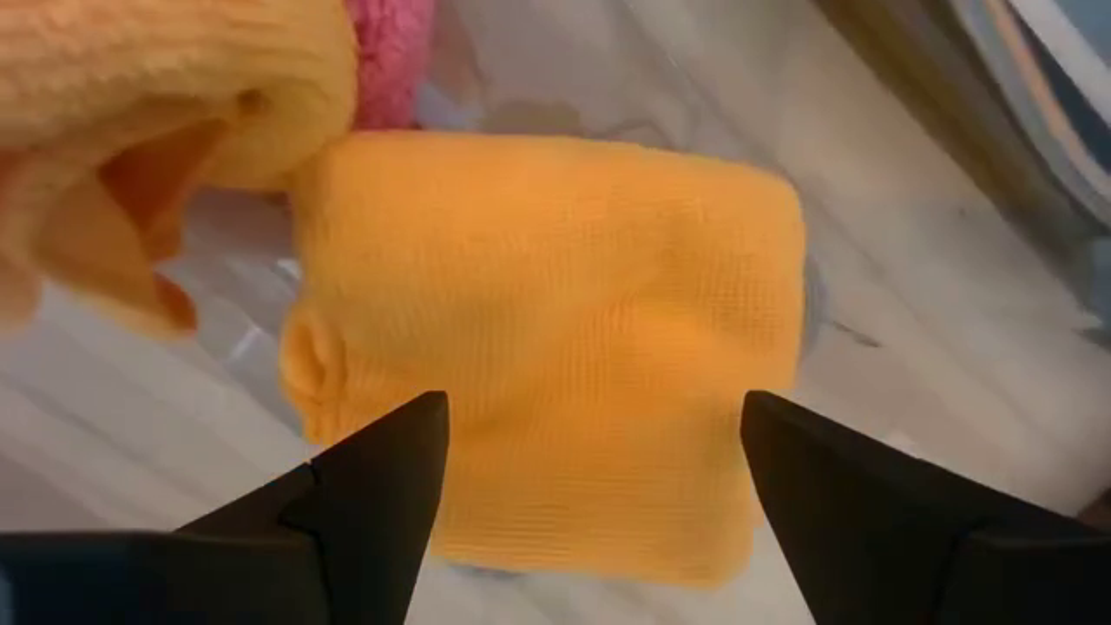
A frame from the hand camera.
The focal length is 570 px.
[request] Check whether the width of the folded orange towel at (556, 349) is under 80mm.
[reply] no
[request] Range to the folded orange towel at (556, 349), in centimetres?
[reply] approximately 12.7cm
